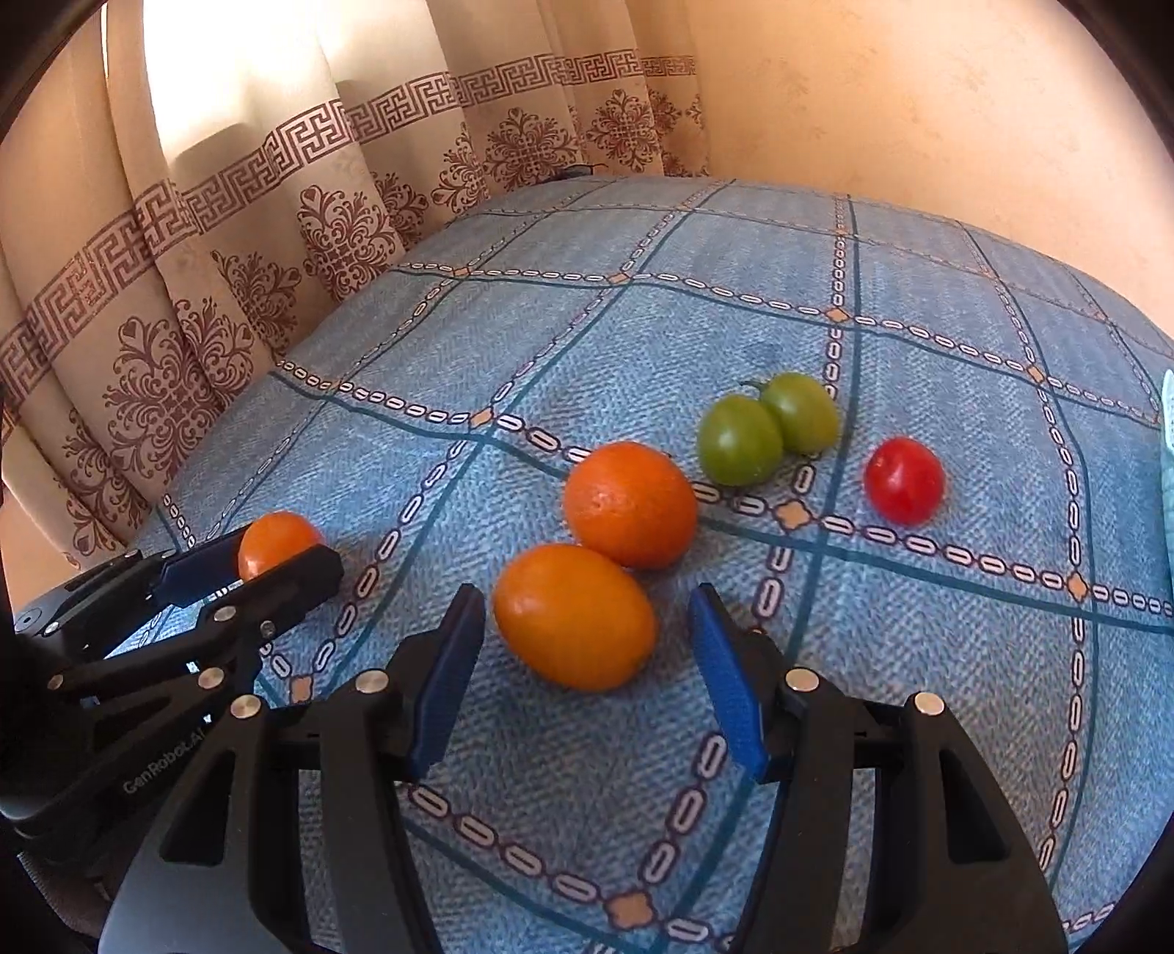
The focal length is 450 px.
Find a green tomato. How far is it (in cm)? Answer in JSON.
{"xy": [739, 442], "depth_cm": 13.3}
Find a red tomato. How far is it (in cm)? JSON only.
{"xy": [902, 475], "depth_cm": 11.3}
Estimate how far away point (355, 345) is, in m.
0.27
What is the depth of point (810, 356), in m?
0.18
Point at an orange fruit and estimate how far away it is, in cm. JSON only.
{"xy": [569, 610], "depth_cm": 10.4}
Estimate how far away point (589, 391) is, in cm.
18.8
